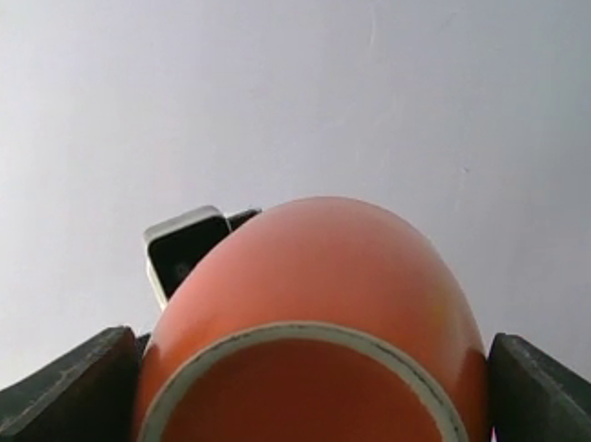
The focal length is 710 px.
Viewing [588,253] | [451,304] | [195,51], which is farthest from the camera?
[195,51]

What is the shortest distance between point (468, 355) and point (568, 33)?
69.2 centimetres

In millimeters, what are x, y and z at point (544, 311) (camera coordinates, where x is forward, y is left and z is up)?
(756, -271, -99)

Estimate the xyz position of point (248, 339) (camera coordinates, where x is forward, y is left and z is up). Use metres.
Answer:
(0.103, 0.007, -0.017)

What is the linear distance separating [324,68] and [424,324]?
0.688m

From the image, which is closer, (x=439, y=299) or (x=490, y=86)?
(x=439, y=299)

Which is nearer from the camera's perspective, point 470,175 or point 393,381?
point 393,381

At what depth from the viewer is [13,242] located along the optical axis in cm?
85.3

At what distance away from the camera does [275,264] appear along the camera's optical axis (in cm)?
11.8

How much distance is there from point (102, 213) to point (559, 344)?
1.749 ft

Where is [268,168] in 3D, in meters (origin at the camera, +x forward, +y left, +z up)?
(0.795, 0.029, 0.057)

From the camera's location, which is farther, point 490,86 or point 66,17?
point 66,17

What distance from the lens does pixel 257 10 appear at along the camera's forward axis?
78.0cm

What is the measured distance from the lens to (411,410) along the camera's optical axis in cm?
10.3

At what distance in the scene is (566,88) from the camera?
732 mm

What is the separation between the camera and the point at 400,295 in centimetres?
11.3

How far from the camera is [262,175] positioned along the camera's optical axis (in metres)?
0.796

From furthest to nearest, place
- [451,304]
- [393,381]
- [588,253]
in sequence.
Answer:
[588,253], [451,304], [393,381]

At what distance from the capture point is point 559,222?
745 millimetres

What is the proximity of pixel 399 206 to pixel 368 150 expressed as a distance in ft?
0.228

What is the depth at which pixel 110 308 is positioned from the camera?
840 millimetres

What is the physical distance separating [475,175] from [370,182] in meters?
0.113

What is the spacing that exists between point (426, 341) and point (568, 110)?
69.3cm
